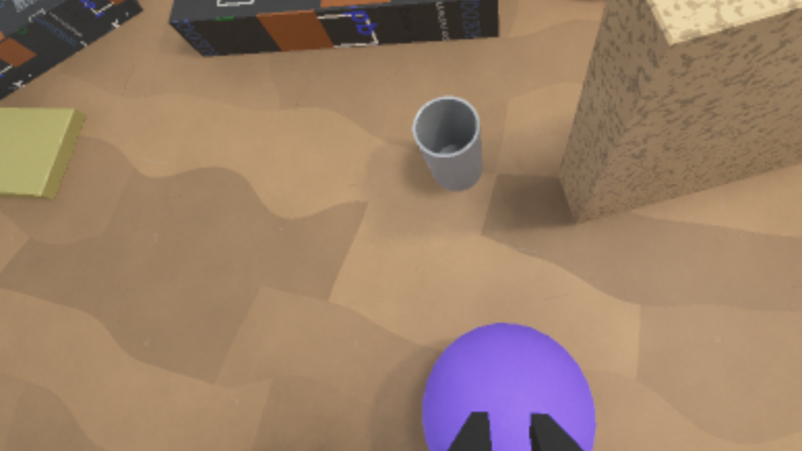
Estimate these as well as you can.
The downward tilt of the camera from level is 70°.
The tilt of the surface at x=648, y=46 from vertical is 0°.
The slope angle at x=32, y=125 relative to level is 0°.
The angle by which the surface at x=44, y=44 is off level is 90°.
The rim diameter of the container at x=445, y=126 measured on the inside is 2.8 centimeters.
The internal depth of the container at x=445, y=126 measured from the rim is 4.6 centimeters.
